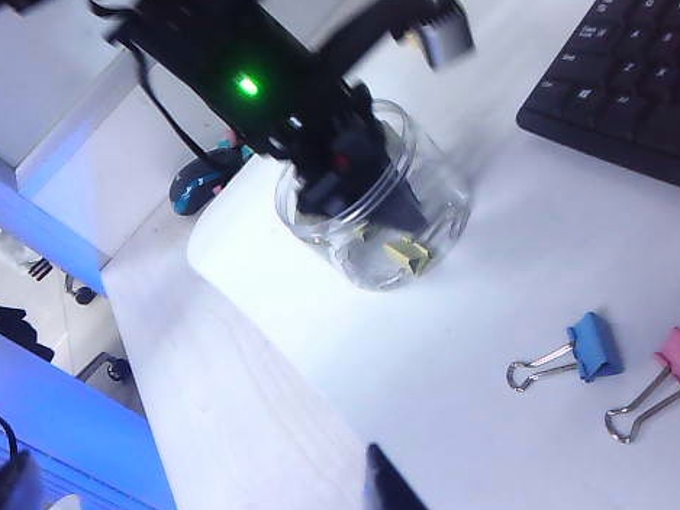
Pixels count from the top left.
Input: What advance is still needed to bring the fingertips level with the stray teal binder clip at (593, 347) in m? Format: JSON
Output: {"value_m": 0.146}
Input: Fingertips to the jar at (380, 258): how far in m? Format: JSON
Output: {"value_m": 0.292}
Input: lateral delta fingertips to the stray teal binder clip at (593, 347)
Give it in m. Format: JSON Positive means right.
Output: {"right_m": 0.143}
